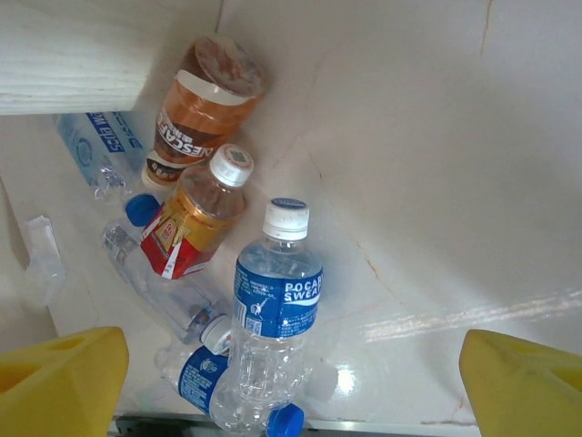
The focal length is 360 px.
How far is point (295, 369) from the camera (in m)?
0.267
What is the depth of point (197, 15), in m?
0.271
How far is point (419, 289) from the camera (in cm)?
23.5
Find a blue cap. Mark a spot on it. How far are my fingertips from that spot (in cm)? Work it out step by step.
Where the fingertips would meet: at (294, 346), depth ≈ 9.4 cm
Blue cap: at (285, 421), depth ≈ 28.3 cm
Ahead = object depth - fingertip depth = 28.3 - 9.4 = 18.9 cm
Right of the fingertips ≈ -0.4 cm
Down from the fingertips ≈ 12.8 cm
Straight-line distance = √(ahead² + right² + down²) = √(18.9² + (-0.4)² + 12.8²) = 22.8 cm
